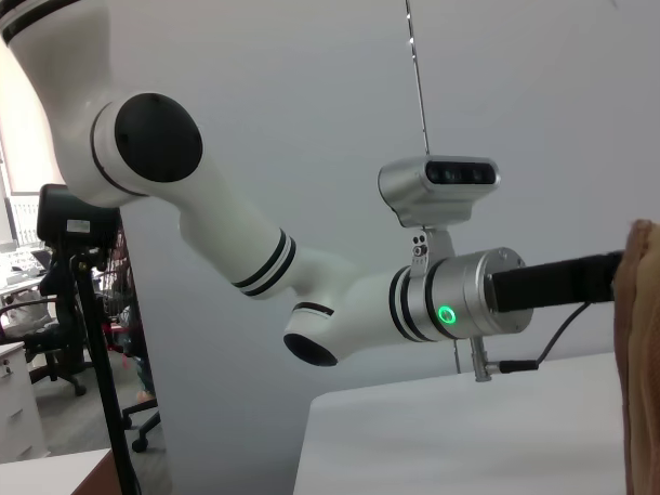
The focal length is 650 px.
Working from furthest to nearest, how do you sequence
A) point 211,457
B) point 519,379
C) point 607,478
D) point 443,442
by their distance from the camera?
1. point 211,457
2. point 519,379
3. point 443,442
4. point 607,478

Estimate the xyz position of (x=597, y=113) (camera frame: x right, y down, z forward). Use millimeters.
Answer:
(323, -162, 792)

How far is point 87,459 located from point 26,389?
1729 mm

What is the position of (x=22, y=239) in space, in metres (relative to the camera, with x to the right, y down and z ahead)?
(-1.878, -0.046, 4.081)

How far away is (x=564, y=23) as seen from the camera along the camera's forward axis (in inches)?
30.85

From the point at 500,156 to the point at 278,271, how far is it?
1.304 feet

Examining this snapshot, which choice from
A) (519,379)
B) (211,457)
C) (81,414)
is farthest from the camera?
(81,414)

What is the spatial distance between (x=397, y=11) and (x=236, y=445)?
58.4cm

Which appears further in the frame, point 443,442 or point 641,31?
point 641,31

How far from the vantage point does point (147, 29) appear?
0.799 meters

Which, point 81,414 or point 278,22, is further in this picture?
point 81,414

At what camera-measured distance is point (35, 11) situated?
40.3cm

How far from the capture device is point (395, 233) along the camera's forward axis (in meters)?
0.815

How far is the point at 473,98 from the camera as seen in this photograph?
2.609 ft

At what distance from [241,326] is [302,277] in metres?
0.330

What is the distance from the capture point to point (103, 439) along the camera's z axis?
2.776 m

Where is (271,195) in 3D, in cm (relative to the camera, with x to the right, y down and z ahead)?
(-7.3, -6.5, 81.5)

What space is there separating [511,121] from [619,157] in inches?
5.44

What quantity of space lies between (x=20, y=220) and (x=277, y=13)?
12.333ft

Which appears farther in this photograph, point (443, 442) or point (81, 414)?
point (81, 414)

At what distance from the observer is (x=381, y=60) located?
31.27 inches

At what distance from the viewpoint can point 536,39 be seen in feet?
2.580

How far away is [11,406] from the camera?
7.596 feet
